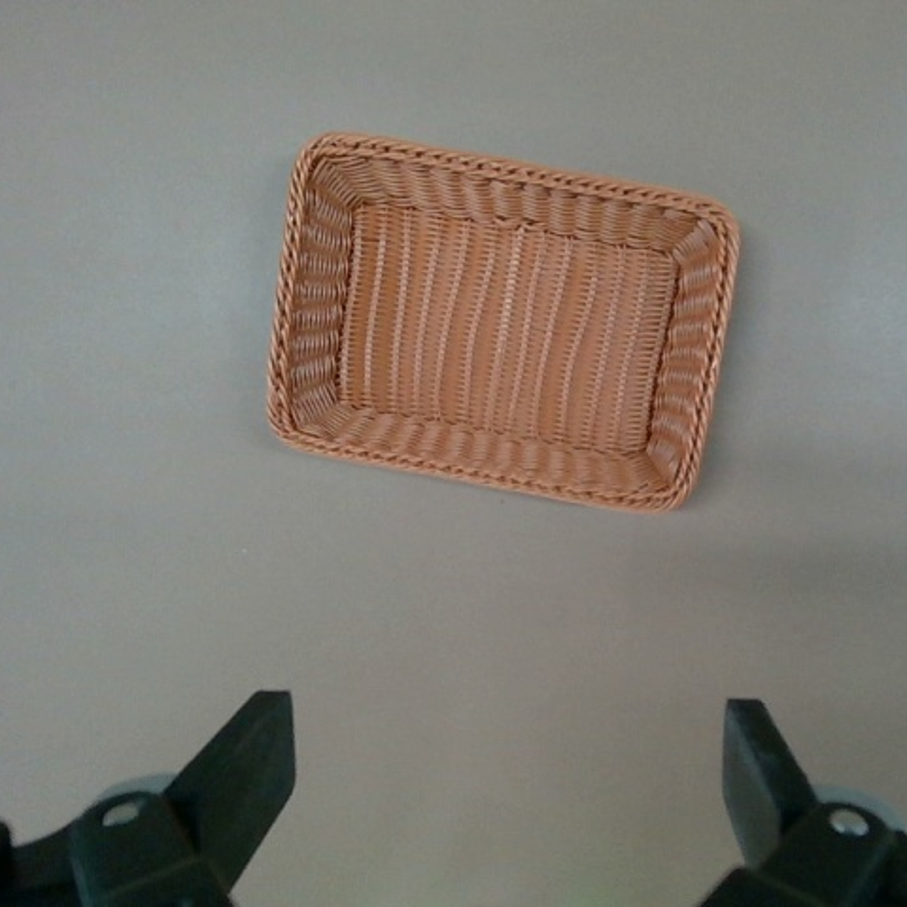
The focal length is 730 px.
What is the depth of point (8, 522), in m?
0.657
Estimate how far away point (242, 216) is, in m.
0.619
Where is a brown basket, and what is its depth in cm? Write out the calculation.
Position in the image: (494, 322)
Edges: (280, 283), (719, 363)
Size in pixels = sqrt((719 - 280)**2 + (363 - 283)**2) = 446 px
Actual size ~ 34.6 cm
Distance from the camera = focal length * actual size / size in pixels = 730 * 34.6 / 446 = 56.6 cm
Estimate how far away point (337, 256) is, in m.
0.609
